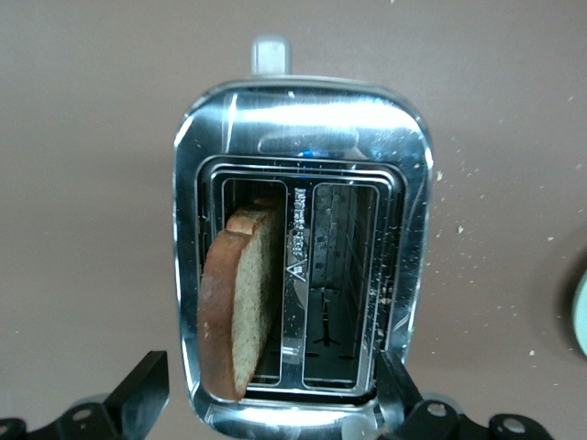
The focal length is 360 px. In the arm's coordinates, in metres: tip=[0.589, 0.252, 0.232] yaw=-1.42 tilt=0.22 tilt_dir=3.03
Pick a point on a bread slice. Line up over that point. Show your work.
Bread slice: pixel (239, 295)
Where the gripper would land: (284, 296)
Error right in the image ≈ -0.021 m
Error up in the image ≈ 0.017 m
Image right, in the arm's axes = (cos(yaw), sin(yaw)) = (cos(-1.42), sin(-1.42)) = (0.150, -0.989)
Image up, in the arm's axes = (-sin(yaw), cos(yaw)) = (0.989, 0.150)
Move = error right * image right + error up * image up = -0.021 * (0.150, -0.989) + 0.017 * (0.989, 0.150) = (0.014, 0.023) m
Goal = tip + move = (0.589, 0.252) + (0.014, 0.023) = (0.603, 0.275) m
Length of the move = sqrt(0.014^2 + 0.023^2) = 0.027 m
Already lined up (within 0.02 m)? 0.027 >= 0.02, so no
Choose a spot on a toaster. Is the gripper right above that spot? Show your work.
Toaster: pixel (341, 147)
Where the gripper would land: (284, 296)
Error right in the image ≈ 0.034 m
Error up in the image ≈ 0.090 m
Image right, in the arm's axes = (cos(yaw), sin(yaw)) = (cos(-1.42), sin(-1.42)) = (0.150, -0.989)
Image up, in the arm's axes = (-sin(yaw), cos(yaw)) = (0.989, 0.150)
Move = error right * image right + error up * image up = 0.034 * (0.150, -0.989) + 0.090 * (0.989, 0.150) = (0.094, -0.020) m
Goal = tip + move = (0.589, 0.252) + (0.094, -0.020) = (0.683, 0.232) m
Length of the move = sqrt(0.094^2 + (-0.020)^2) = 0.096 m
Lined up (within 0.02 m)? 0.096 >= 0.02, so no
